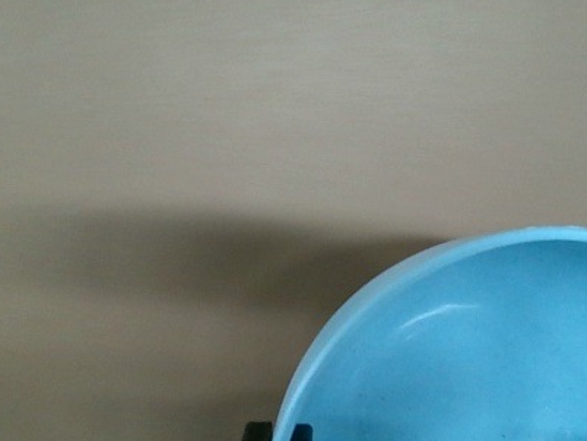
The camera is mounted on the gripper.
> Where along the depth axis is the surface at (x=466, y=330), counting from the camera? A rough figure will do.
17 cm
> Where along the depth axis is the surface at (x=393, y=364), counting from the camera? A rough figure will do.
17 cm
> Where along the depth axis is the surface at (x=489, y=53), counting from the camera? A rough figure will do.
21 cm
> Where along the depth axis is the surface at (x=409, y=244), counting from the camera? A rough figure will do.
21 cm
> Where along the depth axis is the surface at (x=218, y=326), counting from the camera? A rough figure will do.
22 cm
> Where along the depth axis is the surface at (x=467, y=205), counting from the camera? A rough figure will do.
21 cm
